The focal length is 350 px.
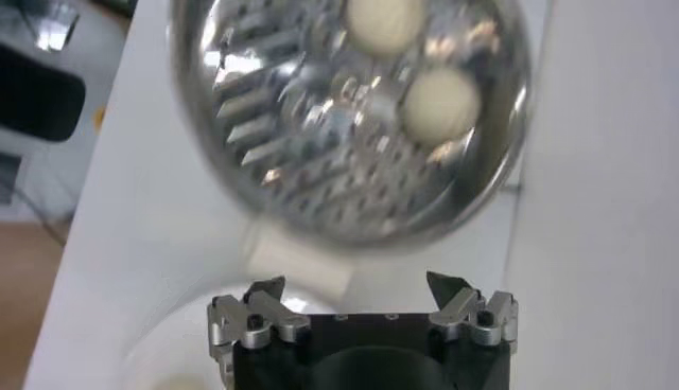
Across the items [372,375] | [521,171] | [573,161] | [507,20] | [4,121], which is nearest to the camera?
[372,375]

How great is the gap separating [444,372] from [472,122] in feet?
0.834

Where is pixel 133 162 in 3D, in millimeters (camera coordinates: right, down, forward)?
(-251, -46, 416)

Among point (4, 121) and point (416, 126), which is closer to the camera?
point (416, 126)

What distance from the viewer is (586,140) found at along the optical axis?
0.497m

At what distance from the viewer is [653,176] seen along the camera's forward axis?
40.7 centimetres

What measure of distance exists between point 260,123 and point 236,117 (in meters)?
0.021

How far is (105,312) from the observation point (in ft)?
1.311

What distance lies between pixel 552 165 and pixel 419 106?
32.8 cm

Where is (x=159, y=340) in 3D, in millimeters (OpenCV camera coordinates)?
(-208, 158, 394)

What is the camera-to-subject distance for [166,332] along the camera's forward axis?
39.5 centimetres

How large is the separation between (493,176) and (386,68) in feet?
0.477

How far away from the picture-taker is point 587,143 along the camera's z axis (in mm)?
495

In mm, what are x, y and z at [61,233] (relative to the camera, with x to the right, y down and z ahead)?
(-810, 93, 995)

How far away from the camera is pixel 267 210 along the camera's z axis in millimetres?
267

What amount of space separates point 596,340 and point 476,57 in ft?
1.158

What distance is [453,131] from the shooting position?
1.066 feet

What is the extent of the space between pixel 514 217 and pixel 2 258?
4.329ft

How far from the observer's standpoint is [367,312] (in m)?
0.485

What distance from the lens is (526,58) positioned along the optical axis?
303 millimetres

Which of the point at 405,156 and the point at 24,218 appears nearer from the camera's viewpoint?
the point at 405,156

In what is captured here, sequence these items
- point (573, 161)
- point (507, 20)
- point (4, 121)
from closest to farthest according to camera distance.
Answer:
point (507, 20) < point (573, 161) < point (4, 121)
